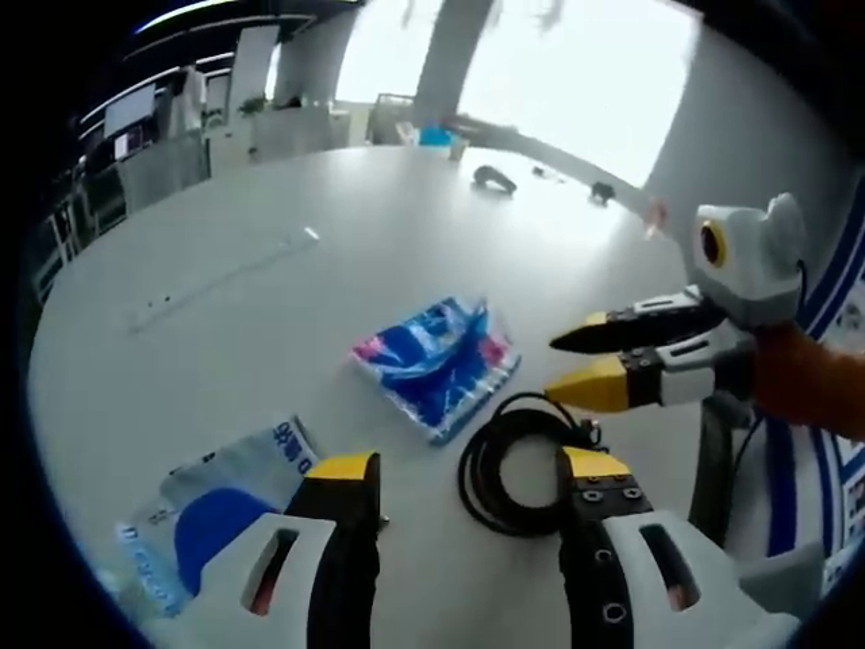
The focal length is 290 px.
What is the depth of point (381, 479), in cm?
17.7
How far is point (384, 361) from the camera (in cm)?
23.3
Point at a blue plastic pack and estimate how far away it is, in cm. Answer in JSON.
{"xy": [439, 364], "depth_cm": 23.0}
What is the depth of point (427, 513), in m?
0.167
